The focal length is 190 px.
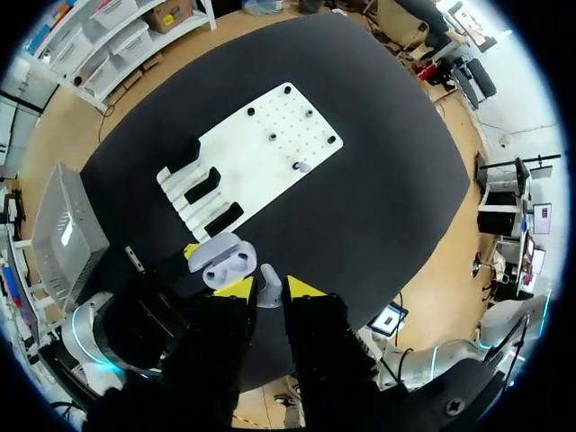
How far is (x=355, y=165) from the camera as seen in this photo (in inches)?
12.42

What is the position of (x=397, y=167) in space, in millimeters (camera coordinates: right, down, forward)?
(244, -86, 325)

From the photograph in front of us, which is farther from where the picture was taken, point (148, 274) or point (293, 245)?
point (293, 245)

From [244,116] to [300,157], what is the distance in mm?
118

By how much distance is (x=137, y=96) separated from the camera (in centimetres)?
96.6

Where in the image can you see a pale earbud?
[268,282]

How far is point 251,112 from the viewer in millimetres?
283

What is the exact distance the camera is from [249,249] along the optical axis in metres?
0.148

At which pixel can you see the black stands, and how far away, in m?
[202, 184], 0.267 m

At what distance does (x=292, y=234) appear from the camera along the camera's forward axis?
1.009ft

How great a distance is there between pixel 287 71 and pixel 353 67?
0.159 metres

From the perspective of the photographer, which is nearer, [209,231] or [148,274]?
[148,274]

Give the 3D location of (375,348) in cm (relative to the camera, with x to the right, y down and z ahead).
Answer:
(27.2, 38.2, 36.6)

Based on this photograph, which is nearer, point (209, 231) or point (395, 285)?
point (209, 231)

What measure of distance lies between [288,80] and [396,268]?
17.13 inches

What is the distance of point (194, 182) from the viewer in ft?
0.937

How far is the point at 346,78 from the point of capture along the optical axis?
0.312 metres

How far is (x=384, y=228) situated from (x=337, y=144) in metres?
0.181

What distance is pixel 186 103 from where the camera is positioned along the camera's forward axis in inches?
11.31
